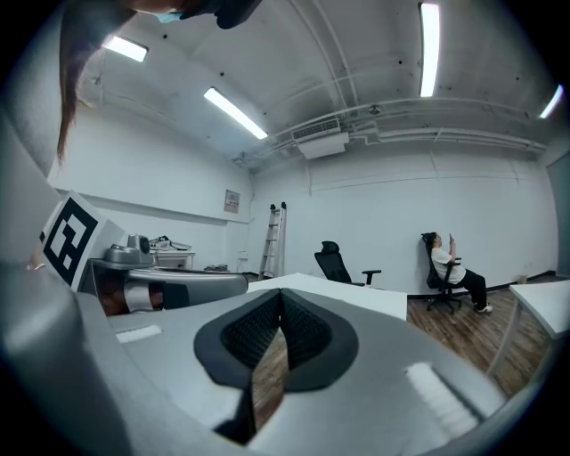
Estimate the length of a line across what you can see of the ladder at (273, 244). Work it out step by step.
True span ≈ 150.2 cm
Opposite edges: (268, 273), (280, 207)
Apparent span = √((280 − 268)² + (273 − 207)²) = 67 px
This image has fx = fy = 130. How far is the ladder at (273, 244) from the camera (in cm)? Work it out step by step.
Distance = focal length × true span ÷ apparent span = 130 × 150.2 ÷ 67 = 291.4 cm
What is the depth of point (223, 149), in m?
2.782
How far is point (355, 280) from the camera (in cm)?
208.7
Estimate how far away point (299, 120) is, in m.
2.234
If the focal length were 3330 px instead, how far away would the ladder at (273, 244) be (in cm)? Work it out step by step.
Distance = focal length × true span ÷ apparent span = 3330 × 150.2 ÷ 67 = 7465.2 cm
